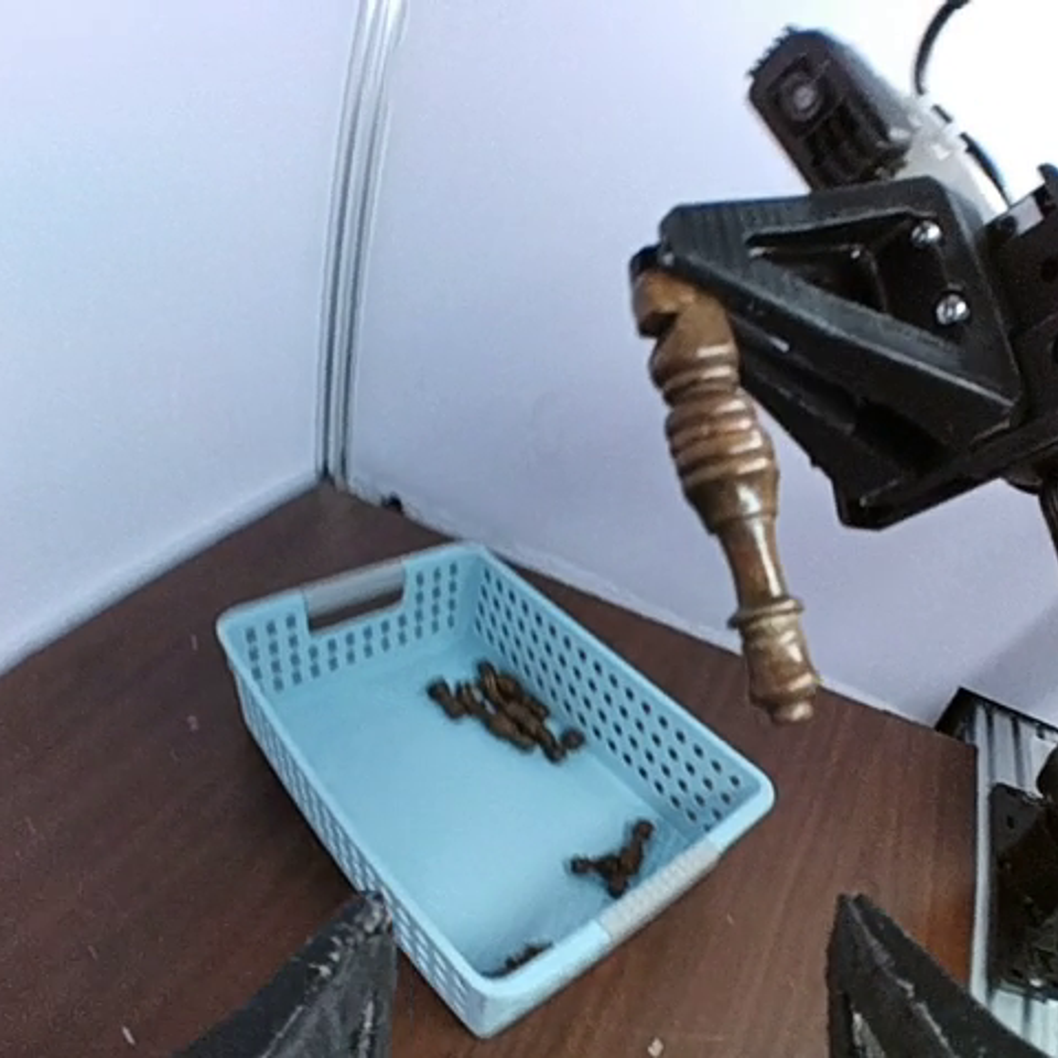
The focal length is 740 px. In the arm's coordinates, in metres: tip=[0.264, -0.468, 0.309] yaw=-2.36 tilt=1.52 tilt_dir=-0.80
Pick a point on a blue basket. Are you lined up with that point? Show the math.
Blue basket: pixel (441, 821)
Spot straight below the gripper: below the picture
Offset right in the picture ≈ -0.063 m
Offset up in the picture ≈ 0.247 m
Picture right, in the arm's axes = (cos(yaw), sin(yaw)) = (cos(-2.36), sin(-2.36)) = (-0.710, -0.704)
Picture up, in the arm's axes = (-sin(yaw), cos(yaw)) = (0.704, -0.710)
Move = offset right · picture right + offset up · picture up = -0.063 · (-0.710, -0.704) + 0.247 · (0.704, -0.710) = (0.219, -0.131) m
Target = tip + move = (0.264, -0.468) + (0.219, -0.131) = (0.483, -0.599) m
Distance to move = √(0.219² + (-0.131)²) = 0.255 m
Lined up (within 0.02 m)? 0.255 ≥ 0.02, so no
